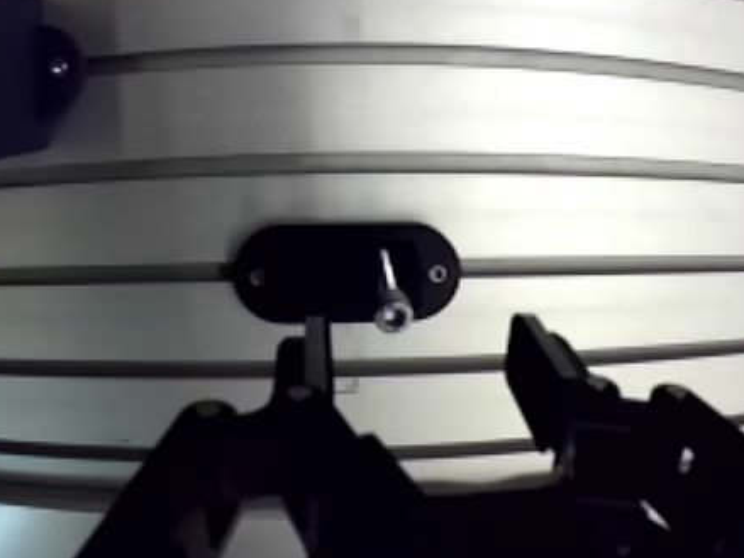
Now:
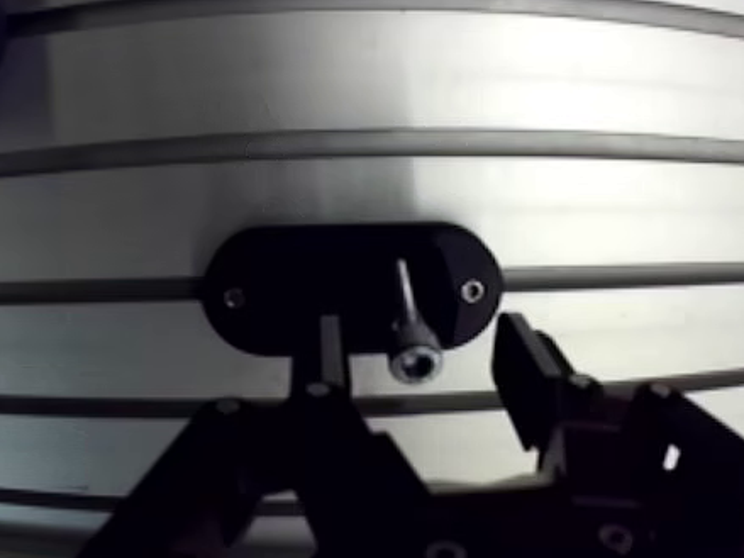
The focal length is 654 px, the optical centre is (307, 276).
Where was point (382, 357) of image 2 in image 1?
[369, 324]
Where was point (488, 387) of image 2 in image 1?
[453, 354]
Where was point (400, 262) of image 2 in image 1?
[383, 251]
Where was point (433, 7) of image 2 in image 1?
[408, 61]
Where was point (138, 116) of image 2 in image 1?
[187, 139]
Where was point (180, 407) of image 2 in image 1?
[211, 369]
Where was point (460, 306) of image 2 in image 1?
[425, 284]
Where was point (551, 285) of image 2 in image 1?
[501, 272]
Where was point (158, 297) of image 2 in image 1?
[196, 280]
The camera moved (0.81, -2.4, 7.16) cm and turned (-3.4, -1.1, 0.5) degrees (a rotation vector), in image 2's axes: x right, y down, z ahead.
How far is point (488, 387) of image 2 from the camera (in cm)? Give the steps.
Same point in image 1: (453, 354)
Lens distortion: too large to triangulate
Estimated depth ≈ 24.5 cm
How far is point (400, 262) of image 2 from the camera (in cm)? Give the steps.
Same point in image 1: (383, 251)
Lens distortion: small
Without the rotation = (383, 251) rotated by (3.4, 1.1, -0.5) degrees = (396, 211)
Shift in y = 211 - 262 = -51 px
Pixels from centre = 211 - 276 = -65 px
Depth = (focal length · move down - pixels from centre · move ahead) / shift = (654 · (-2.4) - (-65) · 7.16) / (-51) = (-1569.6 - (-465.4)) / (-51) = -1104.2 / (-51) = 21.7 cm
